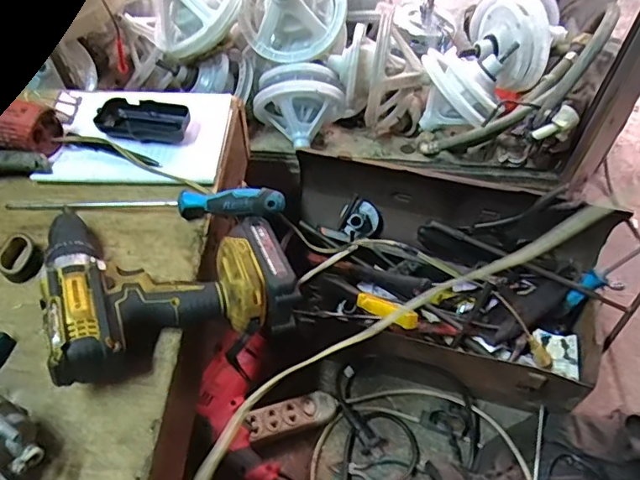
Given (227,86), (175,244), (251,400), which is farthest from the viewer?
(227,86)

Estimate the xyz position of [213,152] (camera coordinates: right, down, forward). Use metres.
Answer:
(-0.127, -0.105, 0.616)

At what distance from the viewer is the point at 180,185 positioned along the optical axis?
0.580 m

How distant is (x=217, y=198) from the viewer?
549mm

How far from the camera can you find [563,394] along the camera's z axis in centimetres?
71.7

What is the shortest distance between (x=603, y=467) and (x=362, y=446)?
31.3cm

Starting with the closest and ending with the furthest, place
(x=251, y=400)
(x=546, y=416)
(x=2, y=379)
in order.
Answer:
(x=251, y=400) < (x=2, y=379) < (x=546, y=416)

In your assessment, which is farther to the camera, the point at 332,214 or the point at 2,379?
the point at 332,214

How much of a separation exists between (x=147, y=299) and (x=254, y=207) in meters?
0.143

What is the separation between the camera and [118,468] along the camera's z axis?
41.7 centimetres

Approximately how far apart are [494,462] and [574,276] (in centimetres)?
28.9

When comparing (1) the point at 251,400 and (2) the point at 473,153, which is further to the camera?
(2) the point at 473,153

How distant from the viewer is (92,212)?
1.872 feet

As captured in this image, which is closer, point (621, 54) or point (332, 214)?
point (621, 54)

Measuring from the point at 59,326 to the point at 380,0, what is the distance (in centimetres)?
79.1

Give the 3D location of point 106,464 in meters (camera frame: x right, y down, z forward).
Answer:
(-0.173, 0.182, 0.419)

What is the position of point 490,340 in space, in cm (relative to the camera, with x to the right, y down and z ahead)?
(23.7, 13.9, 71.6)

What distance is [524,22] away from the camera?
757 mm

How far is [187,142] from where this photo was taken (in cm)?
62.7

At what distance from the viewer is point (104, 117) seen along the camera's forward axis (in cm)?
63.1

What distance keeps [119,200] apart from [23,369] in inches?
7.89

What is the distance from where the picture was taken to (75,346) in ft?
1.340

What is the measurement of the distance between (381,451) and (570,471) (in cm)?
24.7
